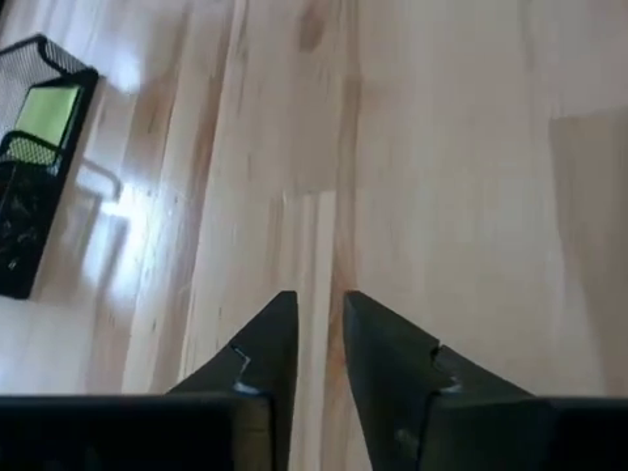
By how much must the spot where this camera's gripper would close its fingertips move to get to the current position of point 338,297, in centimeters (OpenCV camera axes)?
(0.8, 1.0, 9.4)

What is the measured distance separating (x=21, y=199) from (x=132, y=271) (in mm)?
122

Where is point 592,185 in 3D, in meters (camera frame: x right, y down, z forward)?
(0.109, -0.020, 0.171)

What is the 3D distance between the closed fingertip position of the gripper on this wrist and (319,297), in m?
0.098

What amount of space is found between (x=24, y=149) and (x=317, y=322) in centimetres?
29.0

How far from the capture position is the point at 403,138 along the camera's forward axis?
0.214 meters

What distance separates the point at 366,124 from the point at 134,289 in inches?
6.93

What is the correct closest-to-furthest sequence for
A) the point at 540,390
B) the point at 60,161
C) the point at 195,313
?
the point at 540,390, the point at 195,313, the point at 60,161

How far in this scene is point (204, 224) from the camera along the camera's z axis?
0.256 meters

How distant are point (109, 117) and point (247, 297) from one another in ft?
0.716

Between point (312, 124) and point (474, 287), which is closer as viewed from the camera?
point (474, 287)

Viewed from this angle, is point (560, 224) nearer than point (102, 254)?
Yes

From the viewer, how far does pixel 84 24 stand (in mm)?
411

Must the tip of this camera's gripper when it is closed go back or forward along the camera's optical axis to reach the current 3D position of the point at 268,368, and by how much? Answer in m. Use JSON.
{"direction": "back", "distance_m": 0.045}

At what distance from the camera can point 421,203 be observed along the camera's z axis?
200 millimetres

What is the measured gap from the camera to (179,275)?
252 mm

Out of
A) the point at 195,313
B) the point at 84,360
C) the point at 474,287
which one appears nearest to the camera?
the point at 474,287

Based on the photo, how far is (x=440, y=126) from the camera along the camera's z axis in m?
0.207

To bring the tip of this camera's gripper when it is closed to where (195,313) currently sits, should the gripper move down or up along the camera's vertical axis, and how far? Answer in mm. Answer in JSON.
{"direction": "down", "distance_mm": 25}

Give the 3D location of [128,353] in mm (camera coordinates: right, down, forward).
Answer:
(-113, 72, 251)

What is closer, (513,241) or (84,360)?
(513,241)

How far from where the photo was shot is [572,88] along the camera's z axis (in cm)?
18.6

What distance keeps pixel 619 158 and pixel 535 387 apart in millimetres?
94

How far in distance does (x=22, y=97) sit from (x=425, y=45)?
413mm

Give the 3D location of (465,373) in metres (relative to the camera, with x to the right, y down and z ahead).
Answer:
(0.023, 0.021, 0.066)

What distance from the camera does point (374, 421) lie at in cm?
8.1

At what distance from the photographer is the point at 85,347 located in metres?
0.270
